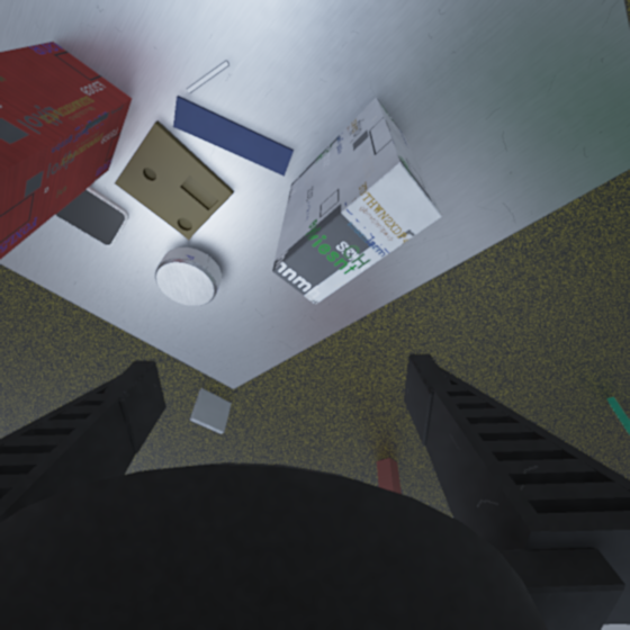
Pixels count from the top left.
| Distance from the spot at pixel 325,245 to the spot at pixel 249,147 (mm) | 183 |
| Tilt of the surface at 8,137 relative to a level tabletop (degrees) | 90 |
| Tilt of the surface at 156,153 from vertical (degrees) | 90 |
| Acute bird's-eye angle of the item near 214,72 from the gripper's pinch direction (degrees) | 27 |
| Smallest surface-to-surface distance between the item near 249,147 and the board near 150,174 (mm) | 9 |
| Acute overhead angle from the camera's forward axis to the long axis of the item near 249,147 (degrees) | 69 |
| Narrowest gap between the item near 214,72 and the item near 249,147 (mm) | 7 |
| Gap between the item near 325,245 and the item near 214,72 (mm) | 114 |
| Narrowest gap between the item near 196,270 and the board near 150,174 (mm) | 14 |
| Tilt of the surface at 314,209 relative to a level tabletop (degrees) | 90 |
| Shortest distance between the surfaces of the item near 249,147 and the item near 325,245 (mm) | 12 |
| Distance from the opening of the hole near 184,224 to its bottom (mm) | 7 |
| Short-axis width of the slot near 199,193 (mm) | 21 |
